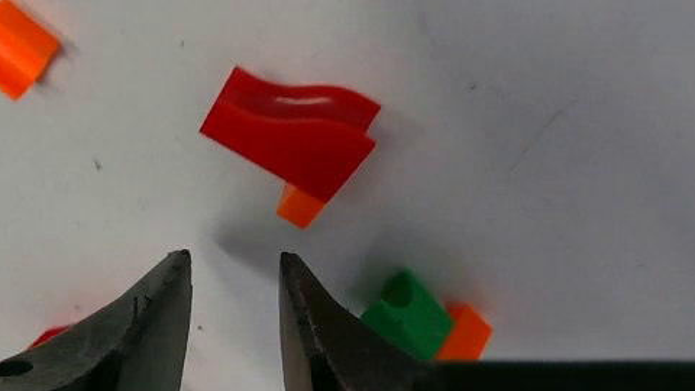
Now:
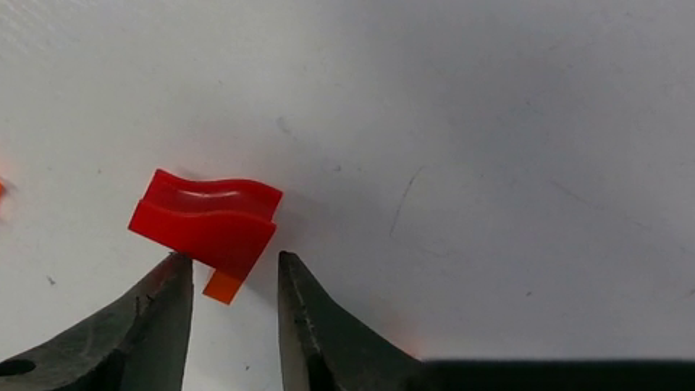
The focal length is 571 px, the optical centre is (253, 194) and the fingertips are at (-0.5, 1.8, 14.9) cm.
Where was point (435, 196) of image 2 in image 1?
[577, 137]
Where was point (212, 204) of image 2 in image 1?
[298, 111]
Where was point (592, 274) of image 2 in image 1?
out of view
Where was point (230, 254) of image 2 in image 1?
[315, 170]
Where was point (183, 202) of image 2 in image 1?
[263, 106]
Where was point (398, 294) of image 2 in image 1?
[492, 243]
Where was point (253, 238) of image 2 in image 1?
[346, 154]
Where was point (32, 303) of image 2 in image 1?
[71, 186]
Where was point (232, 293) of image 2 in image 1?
[311, 215]
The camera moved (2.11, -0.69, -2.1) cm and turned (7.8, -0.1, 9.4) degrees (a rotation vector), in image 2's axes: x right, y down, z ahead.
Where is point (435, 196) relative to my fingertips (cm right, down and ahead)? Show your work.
Match in image 1: (577, 137)
Lens distortion: small
Corrected for the turn = (577, 137) rotated by (-7.8, 0.1, -9.4) degrees = (568, 163)
Shift in x = 568 - 435 = 133 px
Pixels from centre = 568 - 253 = 315 px
Depth = (focal length * move right - pixels from centre * move ahead) / shift = (571 * 2.11 - 315 * (-2.1)) / 133 = (1204.81 - (-661.5)) / 133 = 1866.31 / 133 = 14.0 cm
Right of the camera = (x - centre x) * depth / focal length = (435 - 253) * 14.0 / 571 = 4.5 cm
Down from the camera = (y - centre y) * depth / focal length = (196 - 194) * 14.0 / 571 = 0.0 cm
Offset = (right, down, depth) - fingertips = (4.5, 0.0, 14.0) - (-0.5, 1.8, 14.9) = (5.0, -1.8, -0.9) cm
Is that point where the fingertips would close? no
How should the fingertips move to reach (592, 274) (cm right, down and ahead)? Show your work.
Match in image 1: out of view, so can't triangulate
Estimated depth ~ 14.4 cm
Right of the camera ~ 8.7 cm
Down from the camera ~ 2.1 cm
Offset = (right, down, depth) - fingertips = (8.7, 2.1, 14.4) - (-0.5, 1.8, 14.9) = (9.2, 0.3, -0.5) cm
Is that point where the fingertips would close? no
